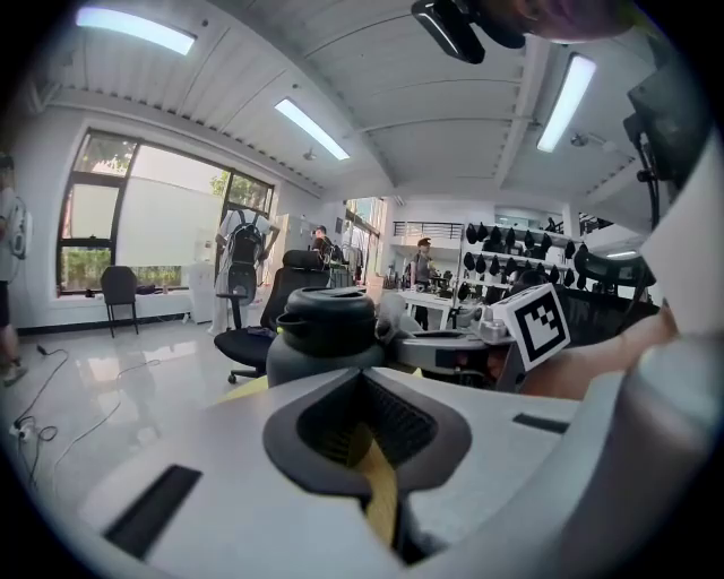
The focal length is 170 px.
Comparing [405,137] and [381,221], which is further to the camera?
[381,221]

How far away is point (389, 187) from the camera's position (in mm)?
3310

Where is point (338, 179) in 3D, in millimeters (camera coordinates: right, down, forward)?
(-486, -2372, 3498)

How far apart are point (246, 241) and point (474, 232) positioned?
2937 mm

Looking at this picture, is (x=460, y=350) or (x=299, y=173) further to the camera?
(x=299, y=173)

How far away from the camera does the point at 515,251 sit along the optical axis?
6.593ft

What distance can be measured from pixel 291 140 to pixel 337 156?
36.58 inches

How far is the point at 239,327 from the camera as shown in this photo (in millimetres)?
1111

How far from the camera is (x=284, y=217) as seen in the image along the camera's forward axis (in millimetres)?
2994

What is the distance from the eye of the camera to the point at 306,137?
6.919 ft

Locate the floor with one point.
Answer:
(126,368)

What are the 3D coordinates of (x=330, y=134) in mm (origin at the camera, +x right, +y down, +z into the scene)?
(-434, -2220, 2027)

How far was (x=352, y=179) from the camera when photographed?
3468 millimetres

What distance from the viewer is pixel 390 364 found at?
0.634 ft

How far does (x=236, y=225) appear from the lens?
1556mm

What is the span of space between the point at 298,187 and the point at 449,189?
10.559 ft

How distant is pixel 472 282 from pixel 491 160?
197.5 centimetres

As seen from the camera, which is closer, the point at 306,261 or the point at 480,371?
the point at 480,371
